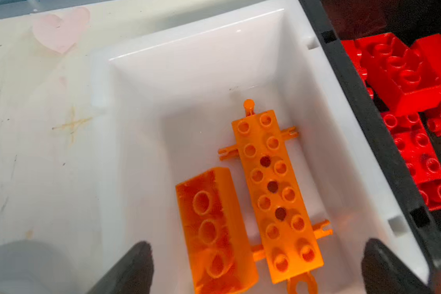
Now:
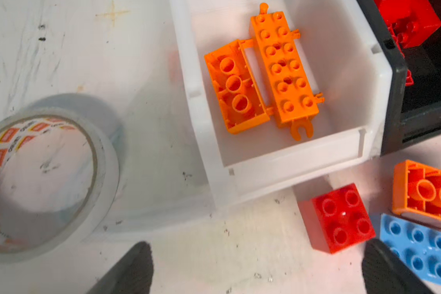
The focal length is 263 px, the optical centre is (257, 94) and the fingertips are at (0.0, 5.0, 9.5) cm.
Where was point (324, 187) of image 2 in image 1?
out of view
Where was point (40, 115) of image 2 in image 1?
out of view
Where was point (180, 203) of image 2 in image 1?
out of view
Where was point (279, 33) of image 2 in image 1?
[268, 144]
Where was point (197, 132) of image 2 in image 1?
out of view
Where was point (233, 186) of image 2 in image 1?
out of view
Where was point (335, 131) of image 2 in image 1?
[353, 281]
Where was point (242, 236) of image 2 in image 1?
out of view
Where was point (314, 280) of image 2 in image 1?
out of view
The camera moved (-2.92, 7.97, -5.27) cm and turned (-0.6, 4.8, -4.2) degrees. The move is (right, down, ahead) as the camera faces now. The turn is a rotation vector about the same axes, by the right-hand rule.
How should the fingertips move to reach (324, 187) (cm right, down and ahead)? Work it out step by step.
Match in image 1: out of view, so can't triangulate
Depth by eye ≈ 20.9 cm
Right of the camera ≈ 5.4 cm
Down from the camera ≈ 6.9 cm
From the fingertips = (right, down, depth) − fingertips = (5.4, 6.9, 20.9) − (0.0, 5.0, 9.5) = (5.4, 1.9, 11.4) cm
Between the fingers? no
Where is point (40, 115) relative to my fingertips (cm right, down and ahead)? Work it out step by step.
Match in image 1: out of view, so can't triangulate
Depth by eye ≈ 18.4 cm
Right of the camera ≈ -15.1 cm
Down from the camera ≈ 1.3 cm
From the fingertips = (right, down, depth) − fingertips = (-15.1, 1.3, 18.4) − (0.0, 5.0, 9.5) = (-15.1, -3.7, 8.9) cm
Between the fingers? no
